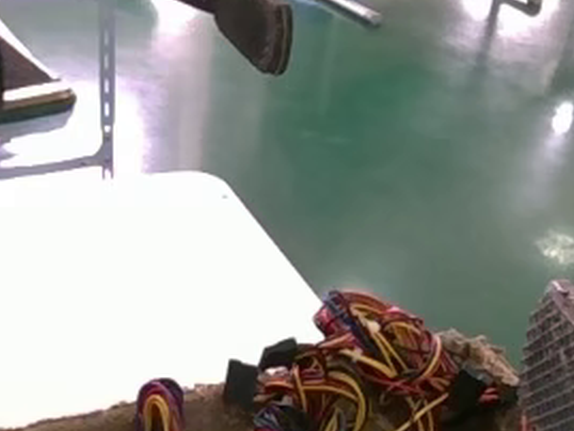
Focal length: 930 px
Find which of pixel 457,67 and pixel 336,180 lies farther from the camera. pixel 457,67
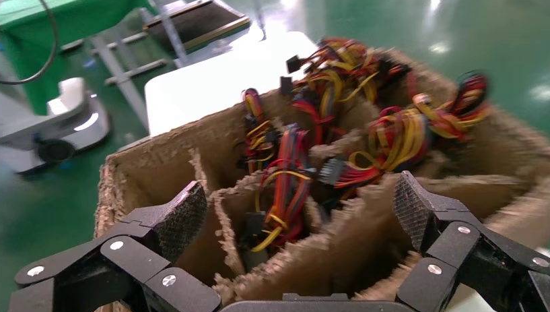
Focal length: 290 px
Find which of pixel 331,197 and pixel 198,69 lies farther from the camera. pixel 198,69
